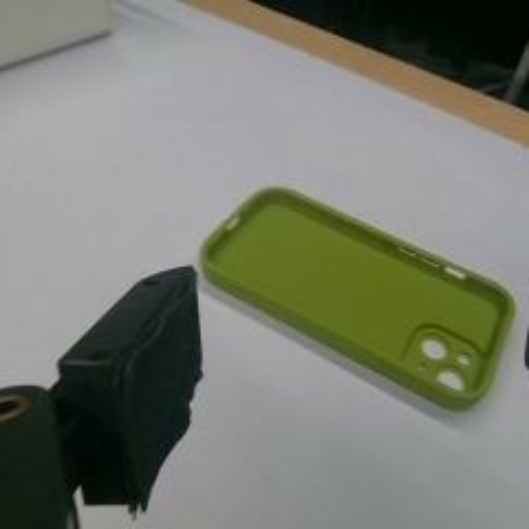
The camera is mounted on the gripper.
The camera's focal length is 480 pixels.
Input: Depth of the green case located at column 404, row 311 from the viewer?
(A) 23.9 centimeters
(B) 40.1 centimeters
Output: A
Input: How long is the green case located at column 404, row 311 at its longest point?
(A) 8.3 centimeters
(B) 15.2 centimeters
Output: B
